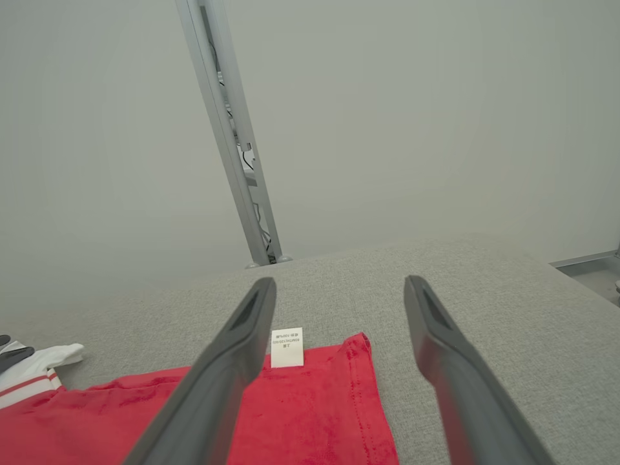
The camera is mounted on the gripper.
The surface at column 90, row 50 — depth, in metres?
~0.585 metres.
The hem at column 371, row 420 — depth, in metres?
~0.180 metres.
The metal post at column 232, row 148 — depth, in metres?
~0.671 metres.
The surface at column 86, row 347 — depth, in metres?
~0.322 metres.
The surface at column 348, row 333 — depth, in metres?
~0.274 metres.
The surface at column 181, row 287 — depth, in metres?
~0.437 metres.
